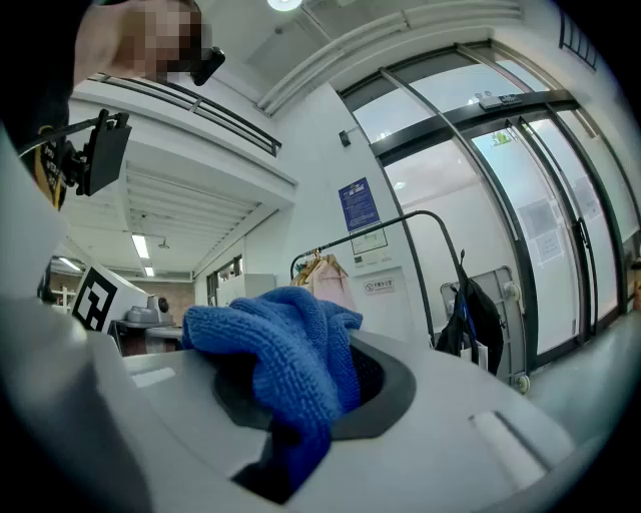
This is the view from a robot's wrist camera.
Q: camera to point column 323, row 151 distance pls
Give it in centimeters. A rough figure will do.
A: Looks like 161cm.
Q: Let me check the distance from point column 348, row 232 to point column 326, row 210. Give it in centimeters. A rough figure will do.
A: 36cm
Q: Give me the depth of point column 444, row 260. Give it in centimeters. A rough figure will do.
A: Approximately 110cm.
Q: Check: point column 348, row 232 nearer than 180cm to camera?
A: Yes.
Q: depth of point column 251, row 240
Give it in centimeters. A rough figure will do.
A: Somewhere near 236cm.
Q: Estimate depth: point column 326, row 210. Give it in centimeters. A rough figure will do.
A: It's 151cm away.
